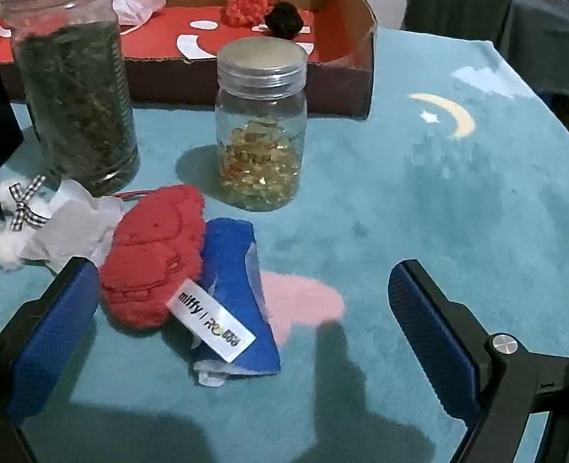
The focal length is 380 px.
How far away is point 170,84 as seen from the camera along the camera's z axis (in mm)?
238

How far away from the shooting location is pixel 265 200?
0.624 ft

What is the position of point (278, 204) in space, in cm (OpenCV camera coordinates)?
(-0.3, -1.4, 19.4)

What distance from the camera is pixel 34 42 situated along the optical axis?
12.1cm

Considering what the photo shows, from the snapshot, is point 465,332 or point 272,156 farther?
point 272,156

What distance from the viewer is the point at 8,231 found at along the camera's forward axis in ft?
0.500

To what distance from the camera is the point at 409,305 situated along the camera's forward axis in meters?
0.106

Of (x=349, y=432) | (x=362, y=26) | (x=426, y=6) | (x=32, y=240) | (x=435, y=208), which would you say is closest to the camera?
(x=349, y=432)

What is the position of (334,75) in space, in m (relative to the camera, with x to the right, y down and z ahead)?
(0.034, -0.098, 0.227)

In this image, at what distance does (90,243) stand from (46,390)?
92mm

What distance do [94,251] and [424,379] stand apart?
14.9 centimetres

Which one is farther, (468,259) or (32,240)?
(468,259)

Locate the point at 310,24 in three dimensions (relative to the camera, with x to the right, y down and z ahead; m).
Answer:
(0.034, -0.233, 0.387)

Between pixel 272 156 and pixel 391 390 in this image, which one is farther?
pixel 272 156

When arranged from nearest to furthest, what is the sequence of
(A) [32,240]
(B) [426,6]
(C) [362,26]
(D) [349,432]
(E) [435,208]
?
(D) [349,432] < (A) [32,240] < (E) [435,208] < (C) [362,26] < (B) [426,6]

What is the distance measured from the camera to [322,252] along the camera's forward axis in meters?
0.178

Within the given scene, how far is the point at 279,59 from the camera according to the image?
5.79 inches

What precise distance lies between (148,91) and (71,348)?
0.681ft

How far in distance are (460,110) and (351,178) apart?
14.4cm

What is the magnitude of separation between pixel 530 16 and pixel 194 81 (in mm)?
742

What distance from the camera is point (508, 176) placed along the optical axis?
0.741 feet

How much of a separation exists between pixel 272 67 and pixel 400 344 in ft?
0.411

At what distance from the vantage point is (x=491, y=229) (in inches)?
7.62
